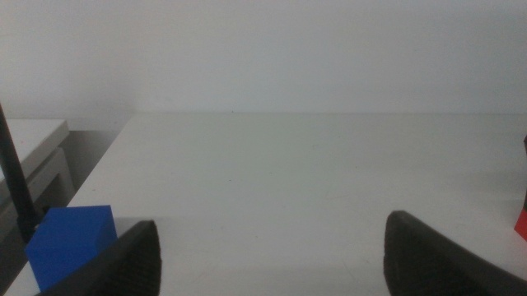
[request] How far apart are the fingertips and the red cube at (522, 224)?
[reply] 36.3cm
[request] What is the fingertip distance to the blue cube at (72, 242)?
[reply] 23.7cm
